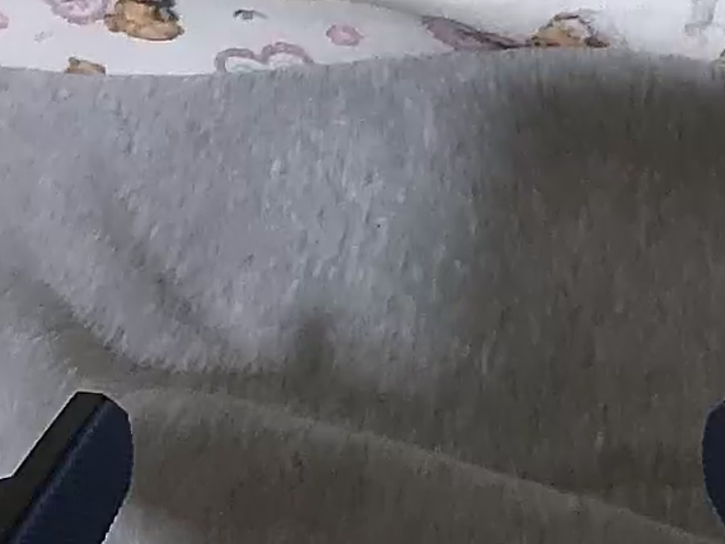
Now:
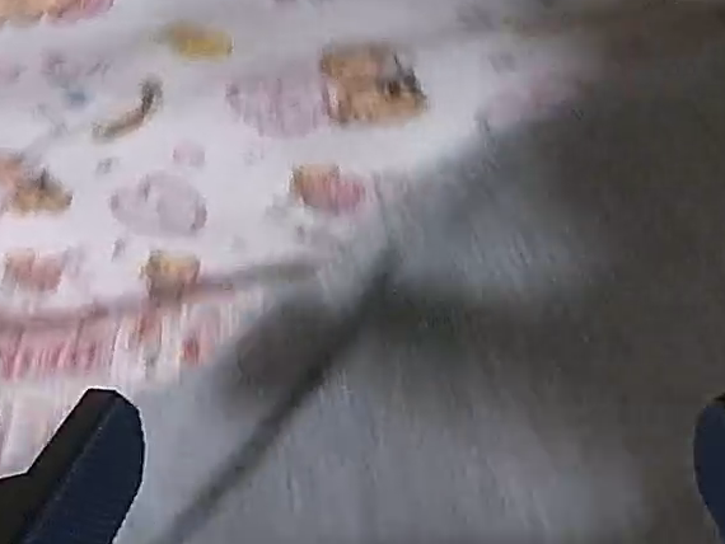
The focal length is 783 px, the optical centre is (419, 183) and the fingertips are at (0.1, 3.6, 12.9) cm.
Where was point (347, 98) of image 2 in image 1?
[121, 6]
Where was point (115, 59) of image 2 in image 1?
out of view
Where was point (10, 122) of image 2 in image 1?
out of view
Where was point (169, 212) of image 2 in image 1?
out of view
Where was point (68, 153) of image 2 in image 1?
out of view
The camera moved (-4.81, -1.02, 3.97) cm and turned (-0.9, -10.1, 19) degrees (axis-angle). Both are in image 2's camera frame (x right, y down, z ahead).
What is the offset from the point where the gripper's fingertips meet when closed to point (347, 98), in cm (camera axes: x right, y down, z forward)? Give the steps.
Match in image 1: (121, 6)
Lens distortion: too large to triangulate
Depth by eye ≈ 20.8 cm
Right of the camera = (x - centre x) × depth / focal length = (347 - 419) × 20.8 / 783 = -1.9 cm
Down from the camera = (y - centre y) × depth / focal length = (98 - 183) × 20.8 / 783 = -2.3 cm
From the fingertips = (right, down, depth) - fingertips = (-1.9, -2.3, 20.8) - (0.1, 3.6, 12.9) = (-2.0, -5.9, 7.9) cm
Between the fingers? no
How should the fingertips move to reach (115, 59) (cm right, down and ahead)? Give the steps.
Match in image 1: out of view, so can't triangulate
Depth by eye ≈ 18.7 cm
Right of the camera ≈ -7.7 cm
Down from the camera ≈ -3.2 cm
From the fingertips = (right, down, depth) - fingertips = (-7.7, -3.2, 18.7) - (0.1, 3.6, 12.9) = (-7.8, -6.8, 5.8) cm
Between the fingers? no
